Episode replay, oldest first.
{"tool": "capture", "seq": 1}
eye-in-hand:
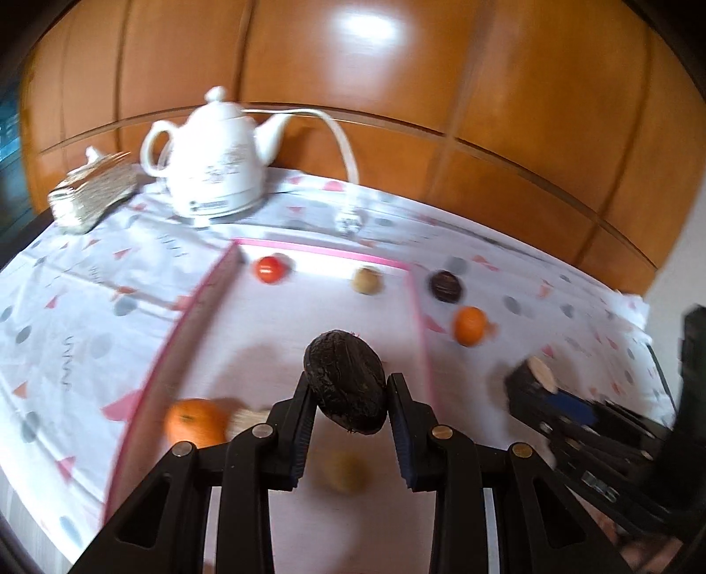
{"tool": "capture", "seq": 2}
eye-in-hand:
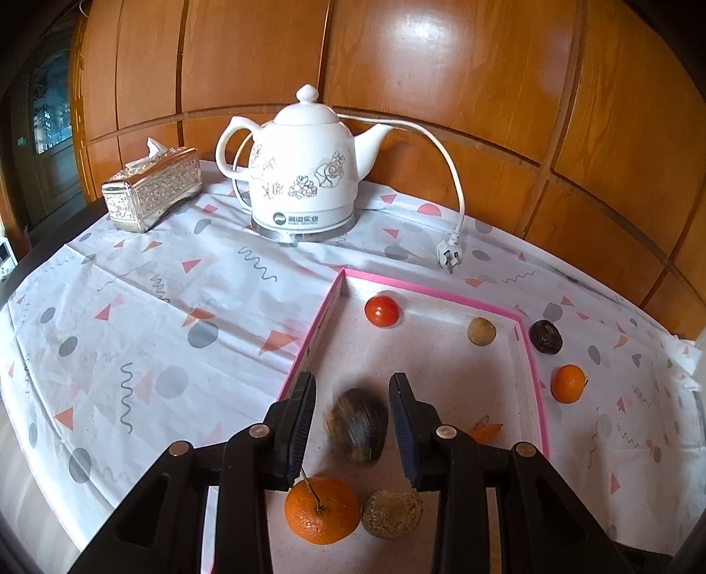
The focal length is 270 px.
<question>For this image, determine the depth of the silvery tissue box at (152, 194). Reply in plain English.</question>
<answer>About 32.2 cm from the camera.</answer>
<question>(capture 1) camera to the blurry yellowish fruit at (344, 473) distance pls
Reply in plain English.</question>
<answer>It's roughly 13.2 cm from the lens.</answer>
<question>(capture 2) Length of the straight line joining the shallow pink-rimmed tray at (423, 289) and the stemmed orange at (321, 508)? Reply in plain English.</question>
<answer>Close to 19.8 cm.</answer>
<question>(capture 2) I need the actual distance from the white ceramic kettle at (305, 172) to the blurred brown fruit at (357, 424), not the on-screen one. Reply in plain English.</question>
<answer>~25.8 cm</answer>
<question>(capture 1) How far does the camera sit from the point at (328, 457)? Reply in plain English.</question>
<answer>That's 15.5 cm.</answer>
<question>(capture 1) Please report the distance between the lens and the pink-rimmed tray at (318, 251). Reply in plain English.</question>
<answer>It's 27.4 cm away.</answer>
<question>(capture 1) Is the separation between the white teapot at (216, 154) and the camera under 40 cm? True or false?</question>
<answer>true</answer>
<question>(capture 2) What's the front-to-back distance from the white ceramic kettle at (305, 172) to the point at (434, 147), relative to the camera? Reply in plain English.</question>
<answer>About 8.2 cm.</answer>
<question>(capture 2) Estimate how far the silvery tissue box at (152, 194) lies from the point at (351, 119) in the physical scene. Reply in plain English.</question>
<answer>approx 34.8 cm</answer>
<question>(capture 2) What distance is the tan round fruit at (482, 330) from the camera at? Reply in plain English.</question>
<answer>Maybe 22.5 cm.</answer>
